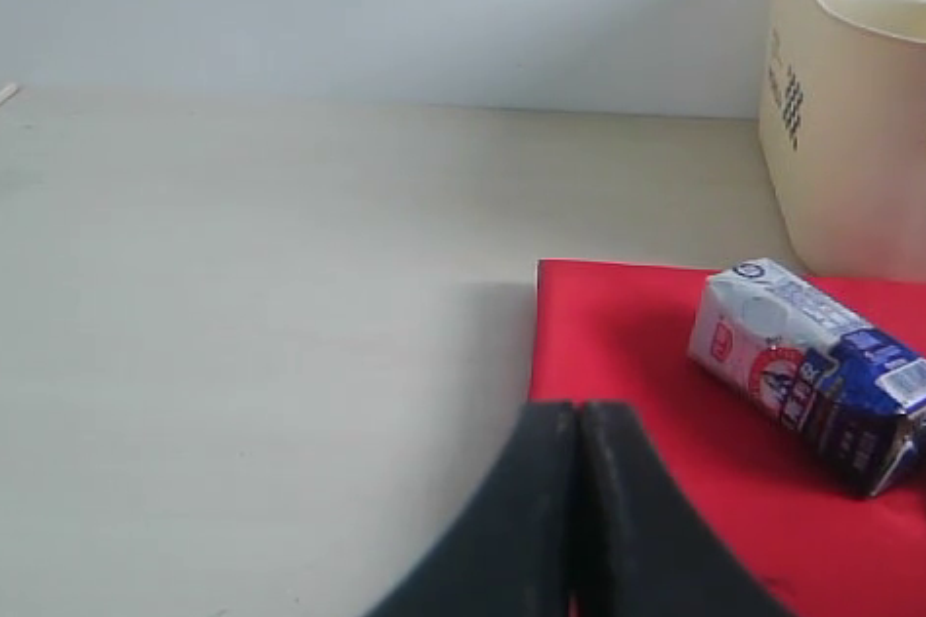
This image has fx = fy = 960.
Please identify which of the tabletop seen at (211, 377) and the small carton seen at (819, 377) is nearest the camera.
the small carton

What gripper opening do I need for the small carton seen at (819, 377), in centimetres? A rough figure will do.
5 centimetres

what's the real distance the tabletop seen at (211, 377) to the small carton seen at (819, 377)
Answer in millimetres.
266 millimetres

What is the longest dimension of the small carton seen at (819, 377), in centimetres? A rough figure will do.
11 centimetres

